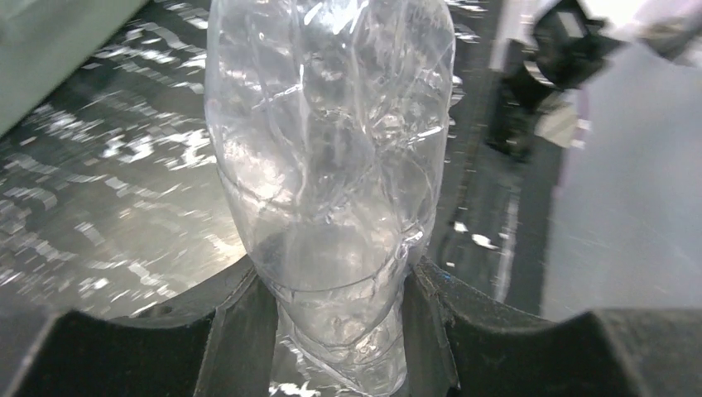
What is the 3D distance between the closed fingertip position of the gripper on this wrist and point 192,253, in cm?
24.3

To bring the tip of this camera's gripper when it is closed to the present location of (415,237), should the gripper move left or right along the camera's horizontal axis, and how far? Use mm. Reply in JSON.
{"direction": "right", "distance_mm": 22}

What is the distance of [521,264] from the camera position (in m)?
0.414

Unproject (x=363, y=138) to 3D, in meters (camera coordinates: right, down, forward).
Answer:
(0.004, -0.015, 0.083)

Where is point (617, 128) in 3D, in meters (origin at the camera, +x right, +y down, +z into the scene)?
(0.407, -0.110, 0.528)

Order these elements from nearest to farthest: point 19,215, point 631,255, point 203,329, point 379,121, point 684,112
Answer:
1. point 203,329
2. point 379,121
3. point 19,215
4. point 631,255
5. point 684,112

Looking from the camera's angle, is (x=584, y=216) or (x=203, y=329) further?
(x=584, y=216)

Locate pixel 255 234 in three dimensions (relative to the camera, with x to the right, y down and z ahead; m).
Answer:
(-0.022, 0.008, 0.088)

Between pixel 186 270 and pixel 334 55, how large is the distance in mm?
314

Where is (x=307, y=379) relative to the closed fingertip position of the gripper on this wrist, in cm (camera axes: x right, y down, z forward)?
(-3.2, 14.5, 17.8)

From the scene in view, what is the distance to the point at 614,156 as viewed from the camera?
507 millimetres

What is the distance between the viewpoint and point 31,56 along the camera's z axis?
31.4cm

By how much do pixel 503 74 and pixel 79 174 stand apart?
540 millimetres

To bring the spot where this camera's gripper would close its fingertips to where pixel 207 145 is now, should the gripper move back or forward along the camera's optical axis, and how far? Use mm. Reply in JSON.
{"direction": "forward", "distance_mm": 233}

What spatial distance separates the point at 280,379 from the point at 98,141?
0.295m

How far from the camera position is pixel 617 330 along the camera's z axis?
1.30 inches

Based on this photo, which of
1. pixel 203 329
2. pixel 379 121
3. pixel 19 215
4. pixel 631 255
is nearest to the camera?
pixel 203 329

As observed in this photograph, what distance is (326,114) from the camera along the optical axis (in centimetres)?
7.9

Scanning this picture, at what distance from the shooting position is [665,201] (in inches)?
19.65

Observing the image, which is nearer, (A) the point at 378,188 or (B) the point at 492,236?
(A) the point at 378,188

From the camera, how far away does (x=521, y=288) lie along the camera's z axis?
15.88 inches

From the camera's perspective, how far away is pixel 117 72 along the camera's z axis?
38.8 cm

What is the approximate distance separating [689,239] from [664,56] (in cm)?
34.1

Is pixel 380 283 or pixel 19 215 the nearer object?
pixel 380 283

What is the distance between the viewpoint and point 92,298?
31.1cm

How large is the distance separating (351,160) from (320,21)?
30 millimetres

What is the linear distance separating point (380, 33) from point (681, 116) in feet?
2.415
